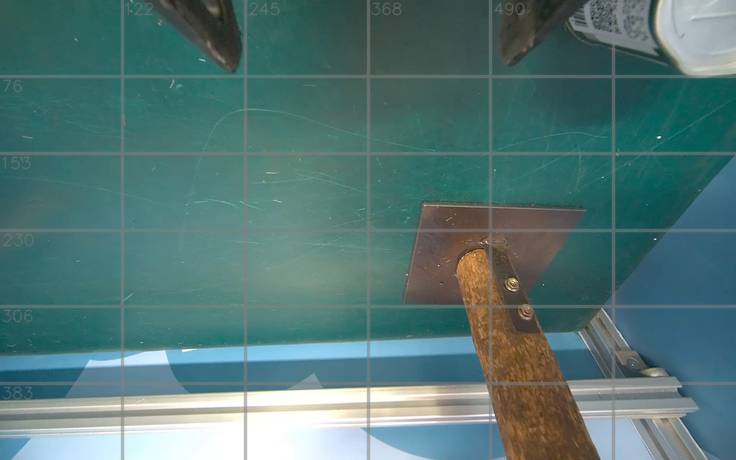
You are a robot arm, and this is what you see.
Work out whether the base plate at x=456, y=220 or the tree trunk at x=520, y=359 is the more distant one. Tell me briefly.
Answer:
It would be the base plate.
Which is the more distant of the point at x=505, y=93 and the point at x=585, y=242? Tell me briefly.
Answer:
It's the point at x=585, y=242.
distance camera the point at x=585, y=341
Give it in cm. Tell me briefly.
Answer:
Roughly 35.8 centimetres from the viewpoint.
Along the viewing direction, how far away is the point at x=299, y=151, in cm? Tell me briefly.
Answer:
Roughly 18.9 centimetres.
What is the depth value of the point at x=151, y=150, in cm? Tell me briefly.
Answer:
The depth is 18.9 centimetres.
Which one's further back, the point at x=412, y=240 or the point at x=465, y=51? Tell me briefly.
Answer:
The point at x=412, y=240.
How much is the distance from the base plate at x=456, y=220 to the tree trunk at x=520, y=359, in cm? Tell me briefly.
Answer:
It comes to 10.5 centimetres.
